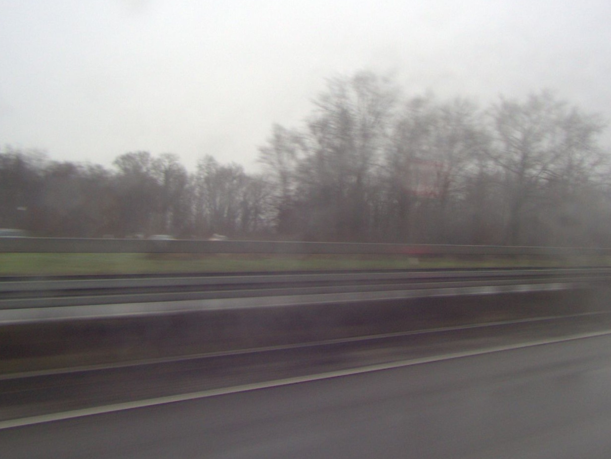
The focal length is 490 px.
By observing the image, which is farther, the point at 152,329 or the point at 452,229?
the point at 452,229

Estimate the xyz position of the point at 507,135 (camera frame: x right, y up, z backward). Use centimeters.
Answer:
(372, 165, -929)

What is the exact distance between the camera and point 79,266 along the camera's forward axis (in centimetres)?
616

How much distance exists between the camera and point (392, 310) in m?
8.97

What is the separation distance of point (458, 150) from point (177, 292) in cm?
609

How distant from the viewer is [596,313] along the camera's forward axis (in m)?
11.0

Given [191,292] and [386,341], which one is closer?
[191,292]

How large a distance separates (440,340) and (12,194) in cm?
645

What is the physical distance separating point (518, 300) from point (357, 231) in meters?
4.10

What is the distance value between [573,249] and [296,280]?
8.95 meters

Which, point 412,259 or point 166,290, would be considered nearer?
point 166,290

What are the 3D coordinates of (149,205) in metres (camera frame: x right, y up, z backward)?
(-2.17, 0.33, -6.64)

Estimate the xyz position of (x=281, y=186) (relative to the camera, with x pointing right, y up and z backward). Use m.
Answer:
(-2.96, 4.83, -58.00)

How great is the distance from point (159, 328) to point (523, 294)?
29.8 ft

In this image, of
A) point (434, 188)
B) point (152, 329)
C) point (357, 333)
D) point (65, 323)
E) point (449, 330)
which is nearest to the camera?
point (65, 323)

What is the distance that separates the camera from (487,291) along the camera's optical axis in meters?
12.2

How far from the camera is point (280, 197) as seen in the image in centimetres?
5660

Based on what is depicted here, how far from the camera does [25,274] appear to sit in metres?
6.12

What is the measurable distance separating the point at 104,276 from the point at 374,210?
18.8 ft

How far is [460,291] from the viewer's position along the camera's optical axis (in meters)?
11.5

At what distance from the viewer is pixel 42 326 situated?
577 cm

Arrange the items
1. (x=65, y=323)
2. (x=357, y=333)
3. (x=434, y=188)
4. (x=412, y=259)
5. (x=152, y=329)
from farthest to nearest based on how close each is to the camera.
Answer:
(x=412, y=259) > (x=434, y=188) > (x=357, y=333) > (x=152, y=329) > (x=65, y=323)

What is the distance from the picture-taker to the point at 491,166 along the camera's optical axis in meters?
9.54
